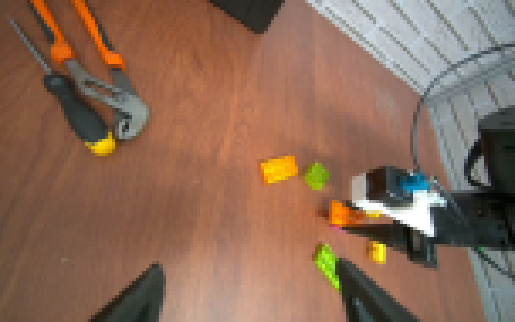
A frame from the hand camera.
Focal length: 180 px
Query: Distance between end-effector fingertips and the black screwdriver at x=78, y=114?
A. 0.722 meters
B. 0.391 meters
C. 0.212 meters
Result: C.
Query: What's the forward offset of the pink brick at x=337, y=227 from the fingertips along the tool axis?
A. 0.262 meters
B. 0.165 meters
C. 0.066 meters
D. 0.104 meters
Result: B.
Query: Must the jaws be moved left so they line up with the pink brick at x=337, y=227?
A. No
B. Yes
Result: A.
